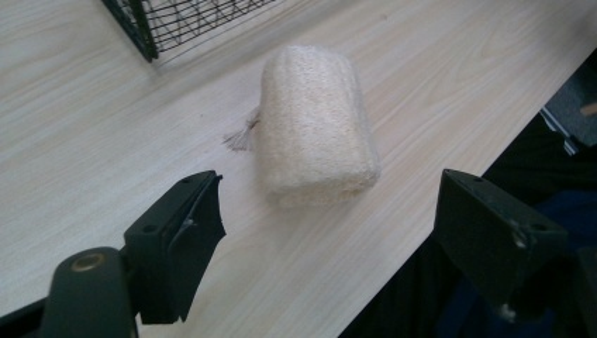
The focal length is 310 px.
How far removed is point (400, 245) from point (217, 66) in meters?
0.176

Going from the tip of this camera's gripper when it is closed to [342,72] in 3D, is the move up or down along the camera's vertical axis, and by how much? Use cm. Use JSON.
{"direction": "up", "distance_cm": 6.0}

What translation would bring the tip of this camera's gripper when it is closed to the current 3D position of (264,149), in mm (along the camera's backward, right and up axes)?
(-49, -28, 18)

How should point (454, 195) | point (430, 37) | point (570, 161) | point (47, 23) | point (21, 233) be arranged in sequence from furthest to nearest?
point (570, 161), point (430, 37), point (47, 23), point (21, 233), point (454, 195)

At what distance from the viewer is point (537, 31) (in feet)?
0.996

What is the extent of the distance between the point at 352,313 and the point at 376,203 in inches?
2.89

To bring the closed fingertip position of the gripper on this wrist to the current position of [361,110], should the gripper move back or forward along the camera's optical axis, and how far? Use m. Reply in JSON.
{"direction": "forward", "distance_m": 0.049}

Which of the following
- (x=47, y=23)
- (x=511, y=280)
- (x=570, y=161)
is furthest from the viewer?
(x=570, y=161)

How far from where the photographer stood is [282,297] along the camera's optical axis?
184mm

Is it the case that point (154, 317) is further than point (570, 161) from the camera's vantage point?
No

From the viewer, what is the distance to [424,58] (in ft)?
0.843

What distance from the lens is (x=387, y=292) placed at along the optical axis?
0.890 feet

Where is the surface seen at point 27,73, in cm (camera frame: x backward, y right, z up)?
(-17.5, -15.7, 5.5)

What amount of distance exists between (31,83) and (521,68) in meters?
0.383

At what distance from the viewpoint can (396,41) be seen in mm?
253

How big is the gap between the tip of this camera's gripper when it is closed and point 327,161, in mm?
31

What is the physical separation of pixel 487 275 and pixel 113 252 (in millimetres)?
88

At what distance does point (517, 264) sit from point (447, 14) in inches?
10.95

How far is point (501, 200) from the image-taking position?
0.255 ft

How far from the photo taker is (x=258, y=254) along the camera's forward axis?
187mm

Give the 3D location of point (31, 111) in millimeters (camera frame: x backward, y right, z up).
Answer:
(-172, -151, 32)

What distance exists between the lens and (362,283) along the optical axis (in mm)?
199

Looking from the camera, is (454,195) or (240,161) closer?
(454,195)

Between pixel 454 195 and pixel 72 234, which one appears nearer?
pixel 454 195

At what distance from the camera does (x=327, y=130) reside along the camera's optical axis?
0.487 ft

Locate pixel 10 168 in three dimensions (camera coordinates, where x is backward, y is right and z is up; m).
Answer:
(-0.163, -0.155, 0.001)
